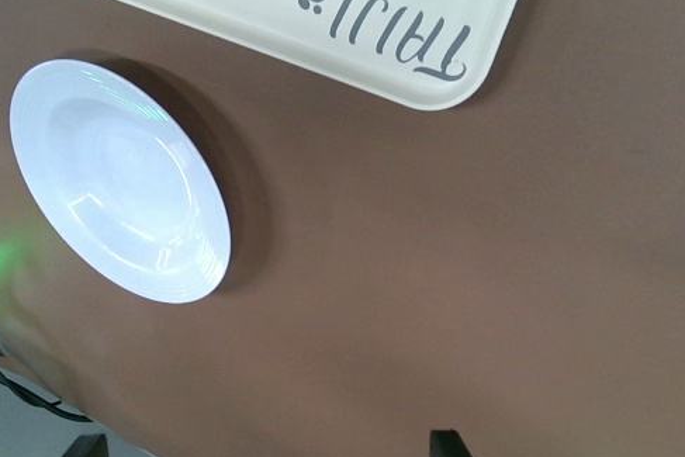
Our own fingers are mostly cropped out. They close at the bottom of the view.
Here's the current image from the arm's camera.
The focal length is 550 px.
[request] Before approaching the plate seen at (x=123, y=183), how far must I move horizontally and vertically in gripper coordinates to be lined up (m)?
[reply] Move the gripper 0.144 metres to the left and 0.074 metres up.
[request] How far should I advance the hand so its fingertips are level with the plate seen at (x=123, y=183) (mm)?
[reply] Approximately 315 millimetres.
